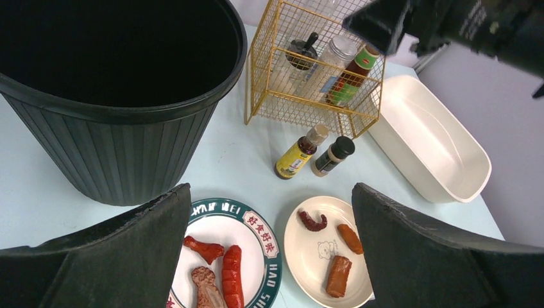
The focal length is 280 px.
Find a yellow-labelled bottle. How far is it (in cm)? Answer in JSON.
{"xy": [297, 155], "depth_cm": 48.7}
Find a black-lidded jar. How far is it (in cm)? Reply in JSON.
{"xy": [340, 150], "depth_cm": 51.8}
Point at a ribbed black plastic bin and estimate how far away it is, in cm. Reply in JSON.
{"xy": [121, 68], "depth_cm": 40.4}
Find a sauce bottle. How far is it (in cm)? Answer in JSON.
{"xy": [348, 83], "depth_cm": 59.6}
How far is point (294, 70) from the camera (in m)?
0.550
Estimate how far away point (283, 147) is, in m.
0.594
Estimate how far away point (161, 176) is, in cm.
35.5
